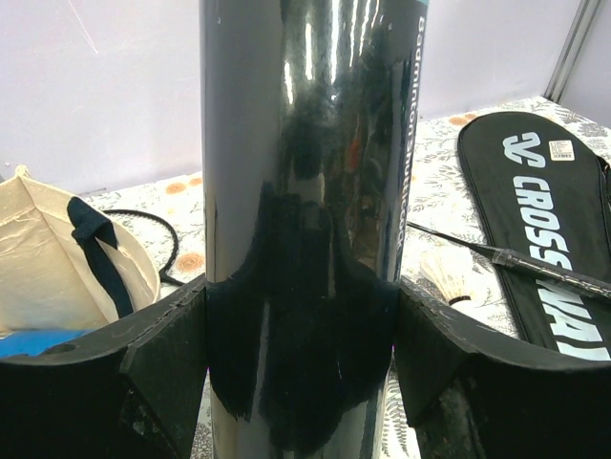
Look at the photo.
[request] For the long black tube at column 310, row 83 and the shuttlecock to be equally far from the camera by moving only the shuttlecock, should the shuttlecock go toward the camera or away from the camera?
[reply] toward the camera
[request] Sweeping your gaze up the frame from its lower edge, which would you notice first, the long black tube or the shuttlecock?
[reply] the shuttlecock
[request] Splitting the image with a vertical line between the long black tube and the shuttlecock, is the shuttlecock in the right or left part?
[reply] right
[request] From the camera's perspective, should a hand pushing the shuttlecock sideways away from the gripper start on its right or left side?
[reply] left
[request] First claim: the long black tube is nearer the camera than the shuttlecock. Second claim: the shuttlecock is nearer the camera than the long black tube. Which is true, the second claim or the first claim?
[reply] the first claim
[request] Swinging the camera to the right, is the beige tote bag at column 74, row 272 lost from view later or earlier than the middle of the current shot?
[reply] earlier
